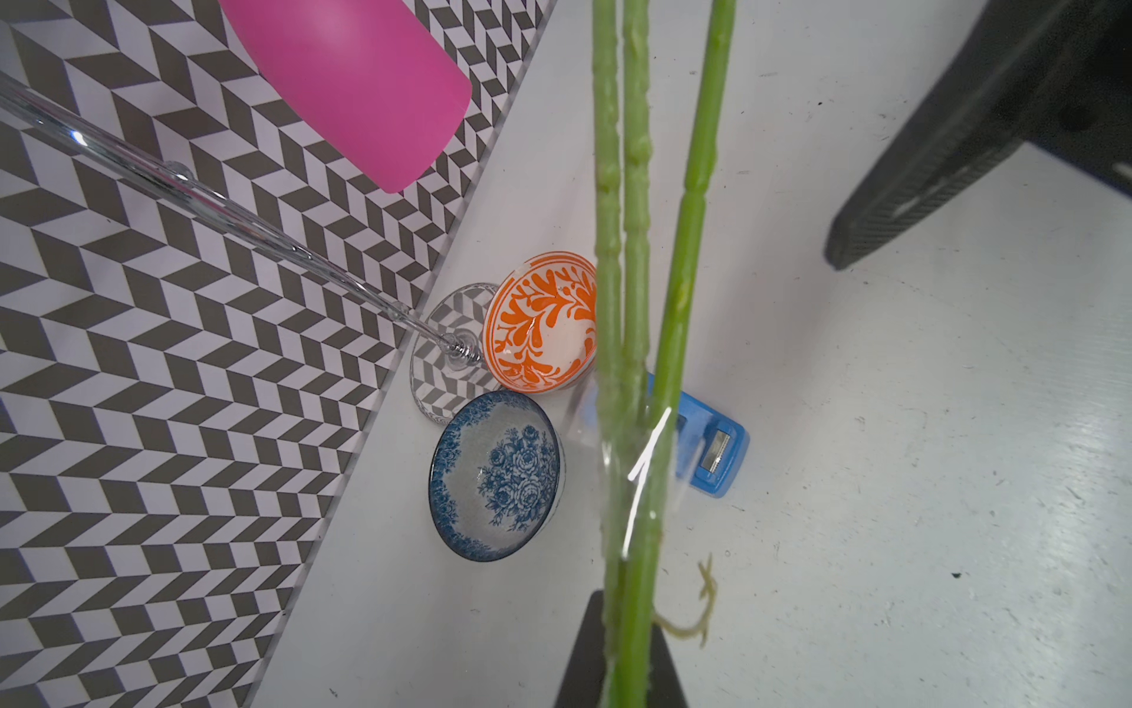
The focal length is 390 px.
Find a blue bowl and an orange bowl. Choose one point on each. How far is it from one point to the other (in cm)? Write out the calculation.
Blue bowl: pixel (497, 458), depth ~ 34.2 cm
Orange bowl: pixel (540, 330), depth ~ 35.7 cm
Difference in the image plane ~ 11.1 cm
Depth difference = 35.7 - 34.2 = 1.5 cm
Distance = sqrt(difference in the image plane**2 + depth difference**2) = sqrt(11.1**2 + 1.5**2) = 11.2 cm
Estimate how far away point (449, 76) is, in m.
0.219
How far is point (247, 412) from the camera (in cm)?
37.9
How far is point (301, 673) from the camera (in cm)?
39.2
